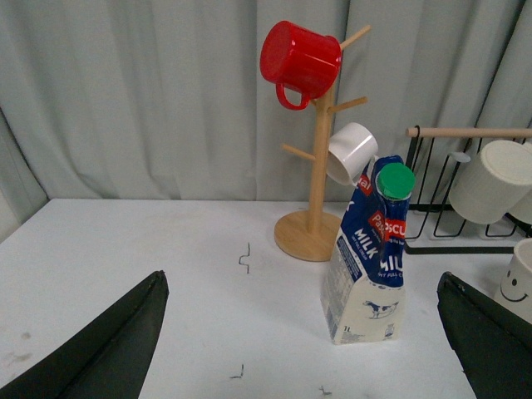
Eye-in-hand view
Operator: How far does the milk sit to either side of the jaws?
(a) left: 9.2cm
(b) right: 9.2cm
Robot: (b) right: 9.2cm
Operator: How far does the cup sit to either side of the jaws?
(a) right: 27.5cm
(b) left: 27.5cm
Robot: (a) right: 27.5cm
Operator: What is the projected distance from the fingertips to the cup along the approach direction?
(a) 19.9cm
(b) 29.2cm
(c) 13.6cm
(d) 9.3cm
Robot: (a) 19.9cm
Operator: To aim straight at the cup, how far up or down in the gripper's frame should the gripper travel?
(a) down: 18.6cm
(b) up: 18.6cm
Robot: (a) down: 18.6cm
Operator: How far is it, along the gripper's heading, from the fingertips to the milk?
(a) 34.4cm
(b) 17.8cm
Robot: (b) 17.8cm
